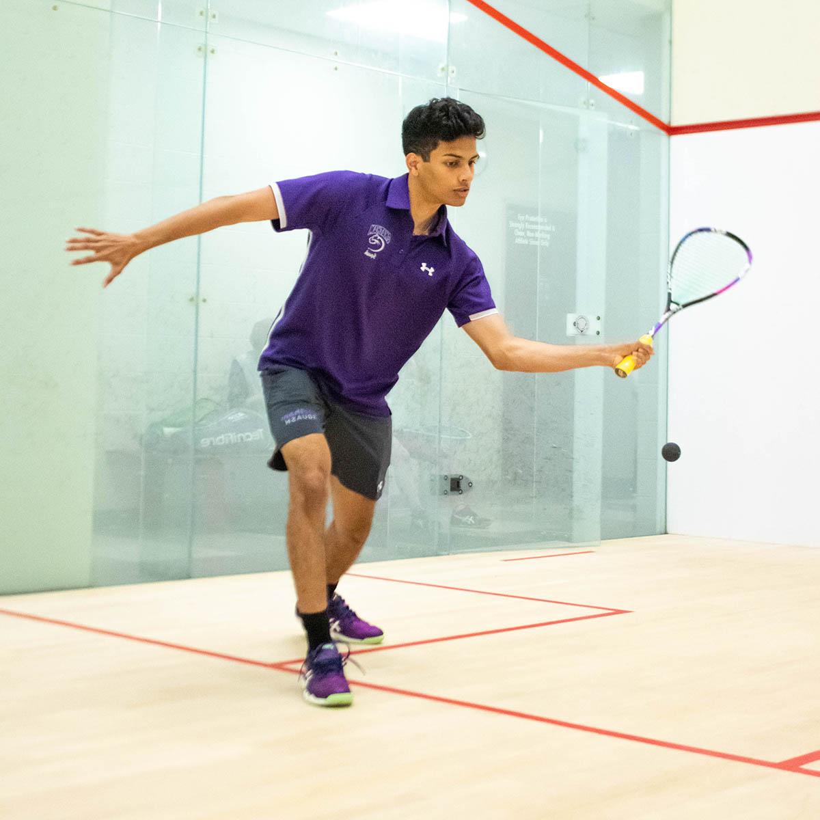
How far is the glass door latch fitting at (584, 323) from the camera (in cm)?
521.5
